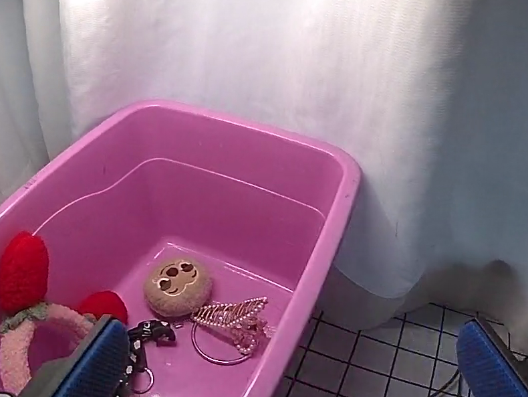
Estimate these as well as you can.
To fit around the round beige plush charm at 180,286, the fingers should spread 7.2 centimetres.
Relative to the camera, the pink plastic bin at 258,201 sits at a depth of 40.8 centimetres.
